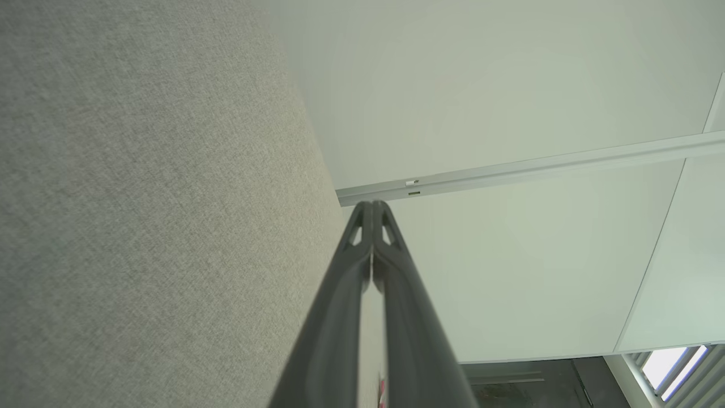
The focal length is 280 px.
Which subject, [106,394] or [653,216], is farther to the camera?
[653,216]

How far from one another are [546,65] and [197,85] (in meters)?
0.62

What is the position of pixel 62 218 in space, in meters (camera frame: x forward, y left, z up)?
(0.110, 0.129, -0.011)

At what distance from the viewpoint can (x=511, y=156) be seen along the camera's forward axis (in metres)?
0.65

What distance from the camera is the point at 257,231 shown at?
0.23 meters

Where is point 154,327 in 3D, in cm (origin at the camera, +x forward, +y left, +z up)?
(14.2, 11.3, -7.3)

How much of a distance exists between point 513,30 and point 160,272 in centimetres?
65.3

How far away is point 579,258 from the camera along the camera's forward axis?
0.79m

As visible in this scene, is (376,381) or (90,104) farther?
(376,381)

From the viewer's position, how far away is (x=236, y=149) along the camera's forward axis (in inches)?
8.76

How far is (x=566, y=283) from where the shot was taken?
0.83m

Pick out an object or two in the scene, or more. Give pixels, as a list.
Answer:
- bright window [674,368]

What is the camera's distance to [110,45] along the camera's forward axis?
13.7 cm

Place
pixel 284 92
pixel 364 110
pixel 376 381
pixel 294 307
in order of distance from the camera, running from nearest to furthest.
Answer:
pixel 294 307 → pixel 284 92 → pixel 376 381 → pixel 364 110

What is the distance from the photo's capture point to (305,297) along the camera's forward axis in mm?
295

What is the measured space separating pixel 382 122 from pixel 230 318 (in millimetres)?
560

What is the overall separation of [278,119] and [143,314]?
0.22 metres

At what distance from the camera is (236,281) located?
20.1cm
